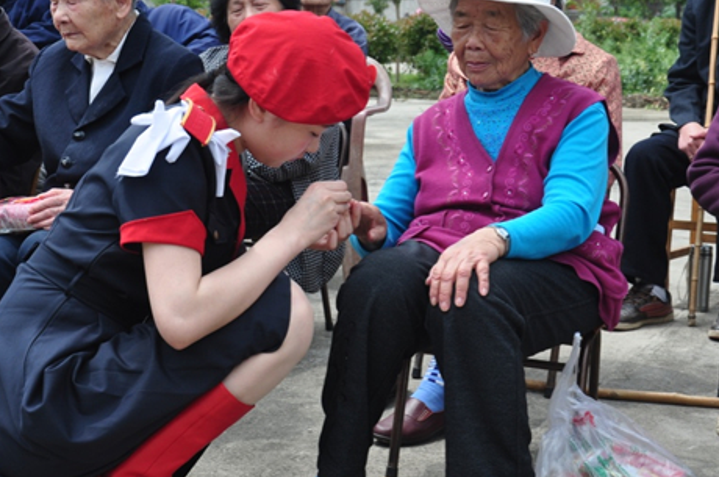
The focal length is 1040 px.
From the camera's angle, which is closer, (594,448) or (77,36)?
(594,448)

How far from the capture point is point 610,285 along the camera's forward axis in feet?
9.78

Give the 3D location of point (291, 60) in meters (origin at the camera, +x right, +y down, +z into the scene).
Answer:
(-0.16, -0.41, 2.38)

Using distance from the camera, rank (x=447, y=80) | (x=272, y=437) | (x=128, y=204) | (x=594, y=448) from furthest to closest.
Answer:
(x=447, y=80)
(x=272, y=437)
(x=594, y=448)
(x=128, y=204)

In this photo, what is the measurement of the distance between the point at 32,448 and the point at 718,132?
2777mm

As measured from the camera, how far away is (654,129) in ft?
42.6

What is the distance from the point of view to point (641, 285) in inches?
198

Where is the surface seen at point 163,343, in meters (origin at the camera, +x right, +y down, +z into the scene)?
(-0.46, 0.25, 2.47)

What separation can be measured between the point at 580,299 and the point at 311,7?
318cm

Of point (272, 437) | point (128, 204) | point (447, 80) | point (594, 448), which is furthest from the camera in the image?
point (447, 80)

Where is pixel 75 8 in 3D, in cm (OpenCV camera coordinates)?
(-96, -78, 351)

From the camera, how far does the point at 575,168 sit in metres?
2.88

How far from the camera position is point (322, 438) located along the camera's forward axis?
280cm

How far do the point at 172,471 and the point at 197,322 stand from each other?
0.46 metres

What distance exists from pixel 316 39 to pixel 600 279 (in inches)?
44.5

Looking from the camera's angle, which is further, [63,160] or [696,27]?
[696,27]

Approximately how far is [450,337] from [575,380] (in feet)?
1.93

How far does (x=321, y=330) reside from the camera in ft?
16.2

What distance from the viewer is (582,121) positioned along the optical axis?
2.94 metres

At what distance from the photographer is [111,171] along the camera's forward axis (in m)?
2.48

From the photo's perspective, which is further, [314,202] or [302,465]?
[302,465]

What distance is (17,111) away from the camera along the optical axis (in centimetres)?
384

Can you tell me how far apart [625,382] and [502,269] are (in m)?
1.64
